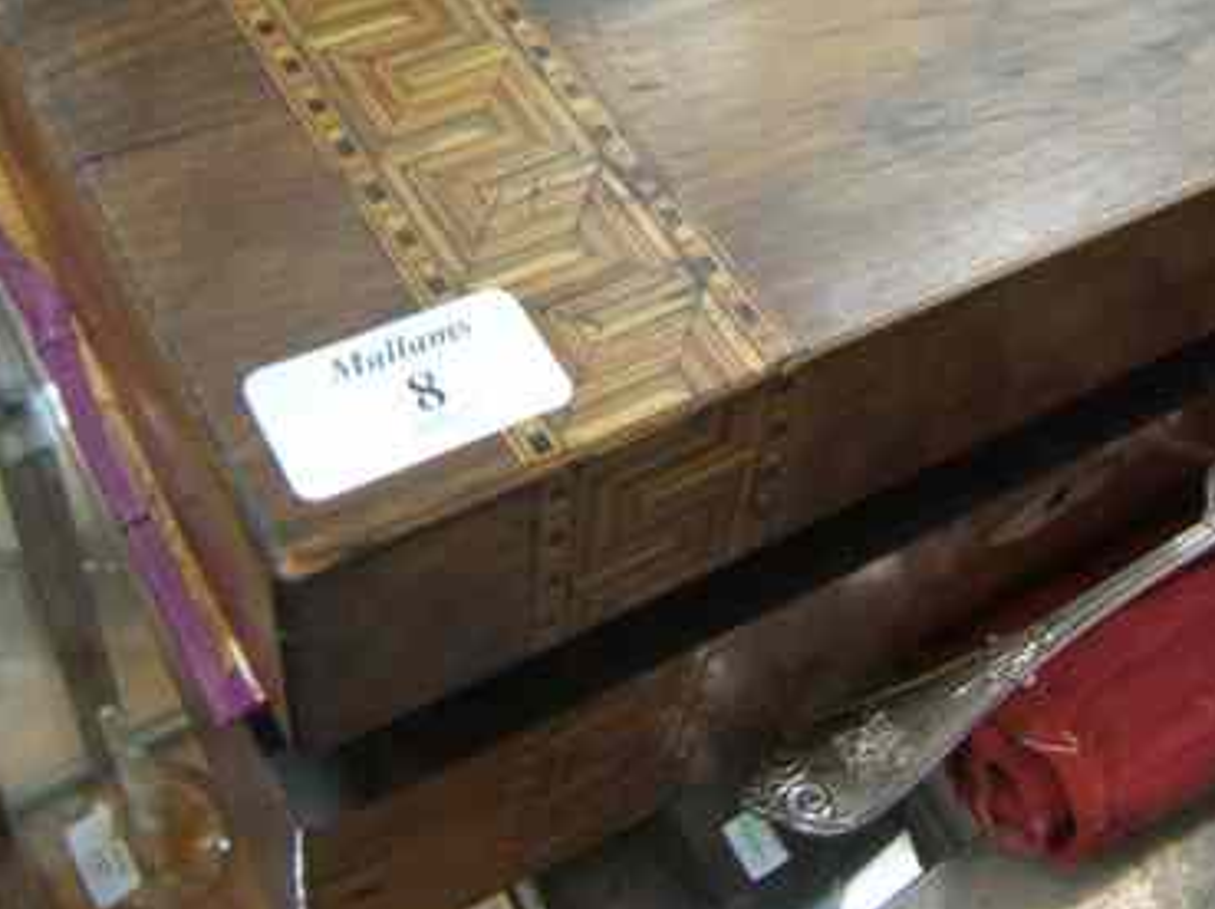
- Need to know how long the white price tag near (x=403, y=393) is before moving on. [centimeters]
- Around 5 cm
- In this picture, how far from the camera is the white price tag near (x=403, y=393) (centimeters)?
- Around 44 cm
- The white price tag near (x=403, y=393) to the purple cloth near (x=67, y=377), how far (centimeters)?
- Around 12 cm
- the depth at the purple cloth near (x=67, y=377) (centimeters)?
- Around 53 cm
